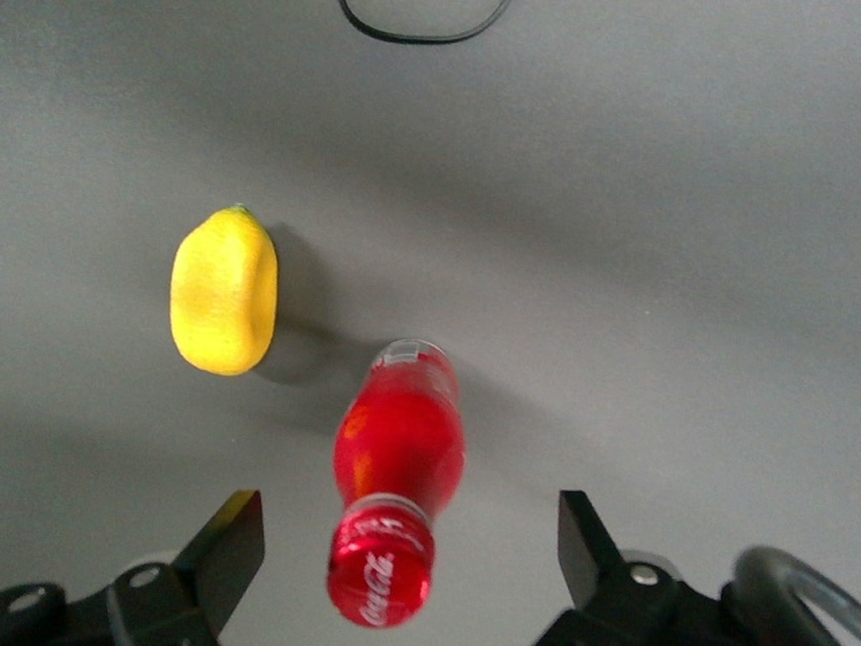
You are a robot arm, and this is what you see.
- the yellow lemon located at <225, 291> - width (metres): 0.050
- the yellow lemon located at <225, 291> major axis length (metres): 0.082
